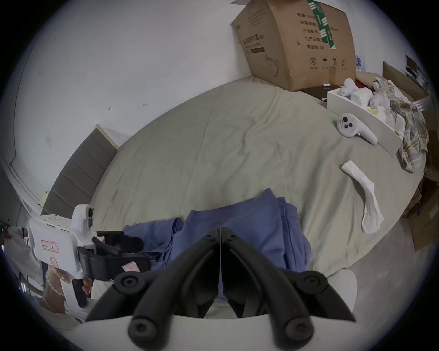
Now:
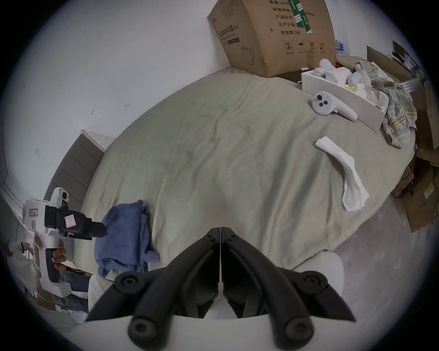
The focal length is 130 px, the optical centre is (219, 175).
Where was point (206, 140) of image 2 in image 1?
[234, 153]
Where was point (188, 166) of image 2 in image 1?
[215, 178]
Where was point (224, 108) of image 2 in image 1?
[251, 120]
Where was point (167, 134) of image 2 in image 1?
[189, 140]
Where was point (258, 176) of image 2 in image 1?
[289, 196]
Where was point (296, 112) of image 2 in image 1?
[323, 132]
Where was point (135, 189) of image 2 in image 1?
[153, 195]
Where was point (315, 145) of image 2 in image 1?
[341, 169]
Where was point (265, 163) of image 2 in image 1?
[296, 183]
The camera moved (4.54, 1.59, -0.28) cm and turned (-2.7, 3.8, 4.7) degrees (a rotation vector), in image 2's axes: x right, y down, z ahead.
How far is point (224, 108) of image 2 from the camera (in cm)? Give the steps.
Same point in image 1: (251, 120)
Lens distortion: too large to triangulate
Depth: about 39.1 cm
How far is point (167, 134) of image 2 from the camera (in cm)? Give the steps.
Same point in image 1: (189, 140)
Lens distortion: too large to triangulate
Depth: about 44.9 cm
